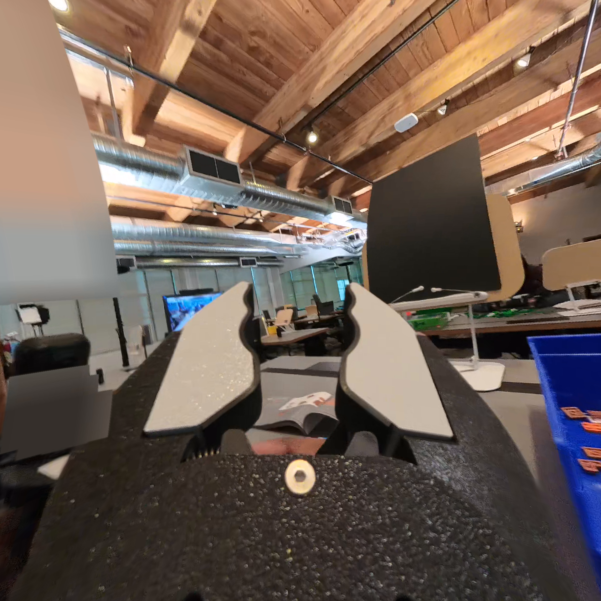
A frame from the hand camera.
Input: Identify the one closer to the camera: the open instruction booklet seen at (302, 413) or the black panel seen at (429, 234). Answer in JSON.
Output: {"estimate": "open instruction booklet"}
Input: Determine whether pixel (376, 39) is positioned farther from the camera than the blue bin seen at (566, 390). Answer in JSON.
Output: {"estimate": true}
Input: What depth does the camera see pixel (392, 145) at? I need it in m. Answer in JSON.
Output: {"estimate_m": 4.352}
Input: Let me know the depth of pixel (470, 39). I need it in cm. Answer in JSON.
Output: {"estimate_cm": 263.8}
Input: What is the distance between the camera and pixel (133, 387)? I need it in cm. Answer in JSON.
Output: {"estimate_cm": 7.1}
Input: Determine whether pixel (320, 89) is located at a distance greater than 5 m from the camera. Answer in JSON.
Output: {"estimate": false}
